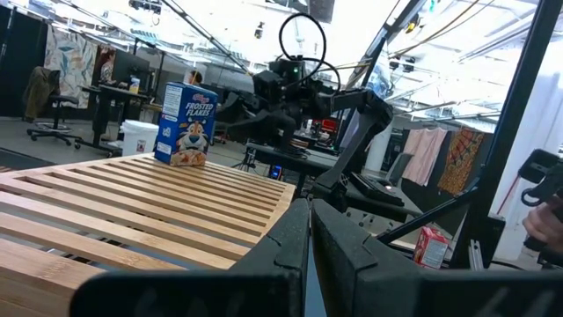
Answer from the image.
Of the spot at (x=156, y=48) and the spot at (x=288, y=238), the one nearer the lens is the spot at (x=288, y=238).
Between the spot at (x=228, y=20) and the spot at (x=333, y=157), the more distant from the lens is the spot at (x=228, y=20).
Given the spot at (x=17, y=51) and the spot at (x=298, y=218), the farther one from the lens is the spot at (x=17, y=51).
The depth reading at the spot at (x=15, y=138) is 358 cm.
